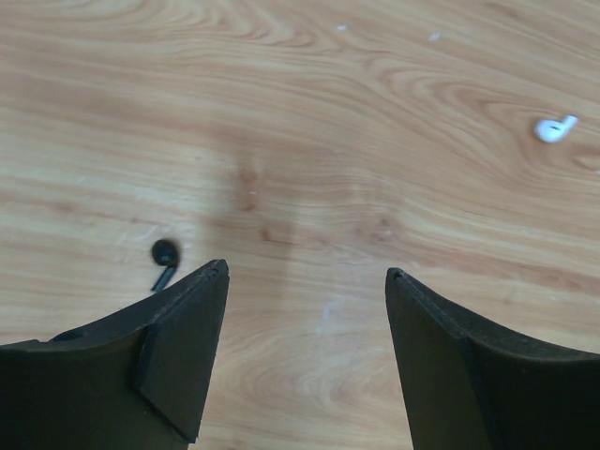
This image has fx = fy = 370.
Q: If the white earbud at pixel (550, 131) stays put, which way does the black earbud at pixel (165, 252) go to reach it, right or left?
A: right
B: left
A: A
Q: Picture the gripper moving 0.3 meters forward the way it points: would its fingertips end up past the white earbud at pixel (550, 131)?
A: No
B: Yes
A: B
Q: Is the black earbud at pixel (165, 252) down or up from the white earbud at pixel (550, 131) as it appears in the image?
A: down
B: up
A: A
